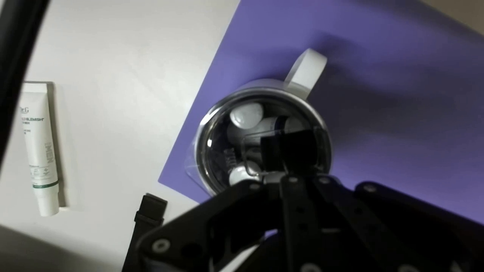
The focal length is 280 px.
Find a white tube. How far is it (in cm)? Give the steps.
Pixel: (34, 101)
Endpoints: (31, 83), (47, 215)
Apparent span = √((47 - 31)² + (215 - 83)²) = 133 px
Physical span ≈ 14.3 cm
Depth = focal length · physical span / apparent span = 280 · 14.3 / 133 = 30.1 cm
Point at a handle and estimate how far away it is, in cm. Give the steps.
Pixel: (310, 64)
Endpoints: (292, 93), (317, 52)
Apparent span = √((317 - 292)² + (93 - 52)²) = 48 px
Physical span ≈ 3.1 cm
Depth = focal length · physical span / apparent span = 280 · 3.1 / 48 = 18.1 cm
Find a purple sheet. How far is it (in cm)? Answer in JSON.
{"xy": [397, 96], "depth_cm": 24.8}
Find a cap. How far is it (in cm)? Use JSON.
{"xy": [46, 193], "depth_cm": 29.9}
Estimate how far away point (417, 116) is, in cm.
25.0
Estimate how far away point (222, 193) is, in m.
0.12
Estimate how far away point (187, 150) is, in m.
0.28
